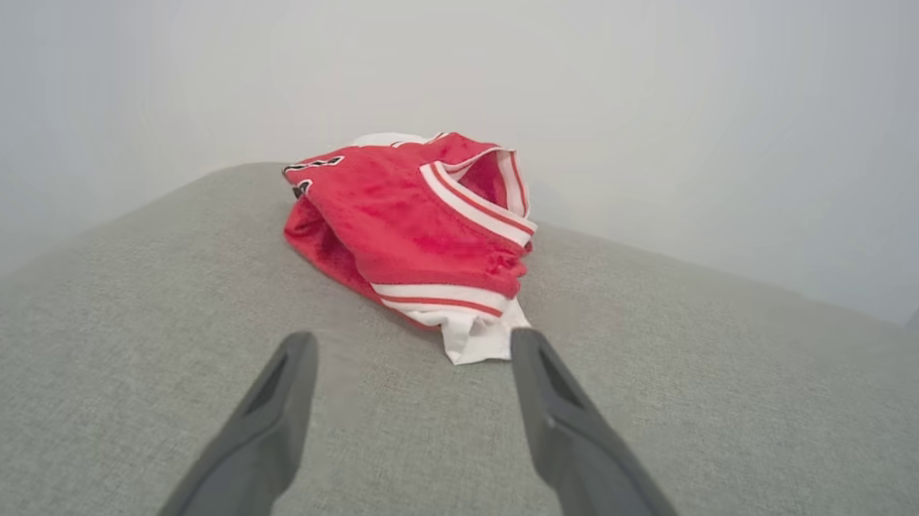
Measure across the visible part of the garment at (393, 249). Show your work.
True span ~ 16.9 cm
Endpoints: (295, 249), (531, 249)
Apparent span = 531 - 295 = 236 px
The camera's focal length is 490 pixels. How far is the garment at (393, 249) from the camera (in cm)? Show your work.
Distance = focal length * true span / apparent span = 490 * 16.9 / 236 = 35.1 cm
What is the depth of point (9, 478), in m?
0.207
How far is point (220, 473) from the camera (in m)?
0.069
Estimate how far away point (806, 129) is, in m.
0.581
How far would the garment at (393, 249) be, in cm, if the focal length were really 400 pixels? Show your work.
Distance = focal length * true span / apparent span = 400 * 16.9 / 236 = 28.6 cm
